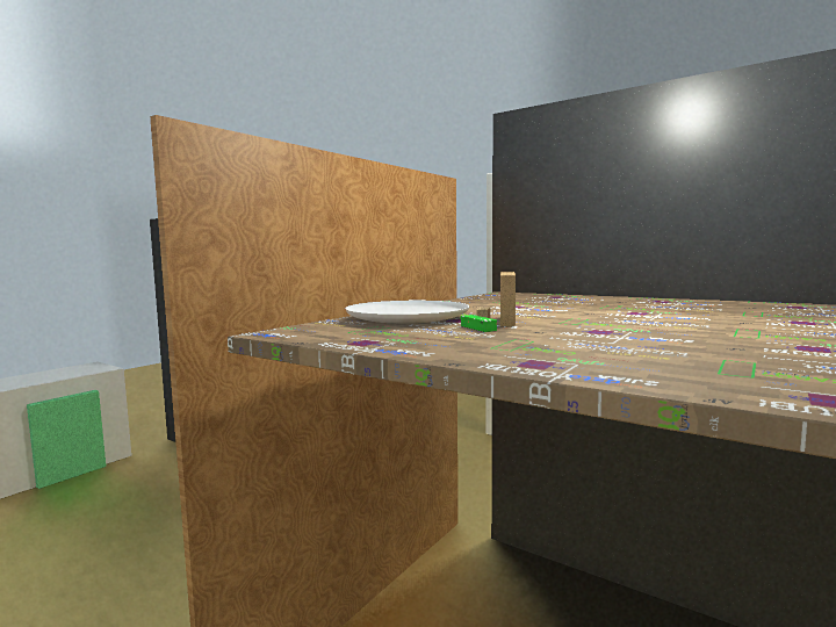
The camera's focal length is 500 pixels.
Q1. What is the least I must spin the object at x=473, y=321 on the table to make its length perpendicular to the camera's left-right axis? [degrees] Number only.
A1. 26

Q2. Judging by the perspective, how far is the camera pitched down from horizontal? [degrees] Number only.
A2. 7

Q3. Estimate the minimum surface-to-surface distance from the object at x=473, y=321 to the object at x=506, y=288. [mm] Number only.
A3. 36

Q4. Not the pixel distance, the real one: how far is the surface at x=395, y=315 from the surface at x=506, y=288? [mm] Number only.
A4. 216

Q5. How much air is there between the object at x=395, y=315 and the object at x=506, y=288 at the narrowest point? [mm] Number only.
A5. 66

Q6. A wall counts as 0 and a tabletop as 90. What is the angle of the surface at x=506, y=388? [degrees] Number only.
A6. 0

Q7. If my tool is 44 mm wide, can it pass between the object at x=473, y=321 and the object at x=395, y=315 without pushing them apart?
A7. no

